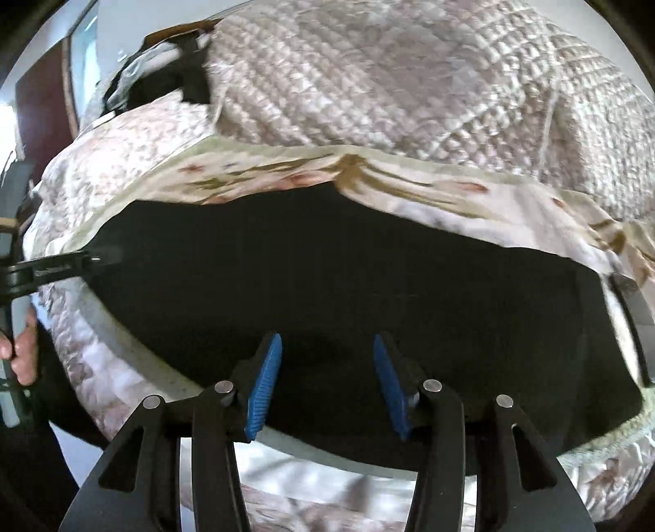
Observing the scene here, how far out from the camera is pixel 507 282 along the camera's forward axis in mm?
161

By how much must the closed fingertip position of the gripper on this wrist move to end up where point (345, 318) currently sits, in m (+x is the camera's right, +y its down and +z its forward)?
(0.011, -0.010, 0.021)

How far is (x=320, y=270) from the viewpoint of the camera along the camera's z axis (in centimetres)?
18.3

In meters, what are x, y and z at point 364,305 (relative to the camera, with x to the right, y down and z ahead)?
(0.024, 0.019, 0.156)

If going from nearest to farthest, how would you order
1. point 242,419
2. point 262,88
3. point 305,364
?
point 242,419 → point 305,364 → point 262,88

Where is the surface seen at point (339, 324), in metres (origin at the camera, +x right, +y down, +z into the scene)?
(0.008, 0.030, 0.147)

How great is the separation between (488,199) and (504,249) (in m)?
0.15

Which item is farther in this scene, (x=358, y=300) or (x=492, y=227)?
(x=492, y=227)

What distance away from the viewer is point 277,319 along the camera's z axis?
15.2cm

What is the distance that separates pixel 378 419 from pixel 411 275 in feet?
0.34

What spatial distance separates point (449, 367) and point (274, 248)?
0.16 metres

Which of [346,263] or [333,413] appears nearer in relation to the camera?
[333,413]

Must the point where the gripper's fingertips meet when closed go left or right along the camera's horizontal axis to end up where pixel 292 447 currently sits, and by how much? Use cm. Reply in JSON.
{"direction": "left", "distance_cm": 1.9}

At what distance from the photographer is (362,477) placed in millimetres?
99

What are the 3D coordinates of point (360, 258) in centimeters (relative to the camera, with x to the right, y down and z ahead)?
(2.6, -1.2, 19.0)

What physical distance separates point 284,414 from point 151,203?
35.7 cm

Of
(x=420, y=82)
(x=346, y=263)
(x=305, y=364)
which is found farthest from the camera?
(x=420, y=82)

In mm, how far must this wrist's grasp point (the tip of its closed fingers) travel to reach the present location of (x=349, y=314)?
29

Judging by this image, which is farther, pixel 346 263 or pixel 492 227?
pixel 492 227

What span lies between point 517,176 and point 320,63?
46.9 cm

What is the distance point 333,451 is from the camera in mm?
91

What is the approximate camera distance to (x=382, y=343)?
0.10 meters

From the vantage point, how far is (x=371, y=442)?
93 mm

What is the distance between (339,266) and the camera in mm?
185

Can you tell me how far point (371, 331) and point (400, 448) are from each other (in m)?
0.07

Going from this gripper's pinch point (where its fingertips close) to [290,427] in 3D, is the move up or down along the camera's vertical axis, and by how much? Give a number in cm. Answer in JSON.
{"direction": "down", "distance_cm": 3.5}

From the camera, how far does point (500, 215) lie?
26.5 centimetres
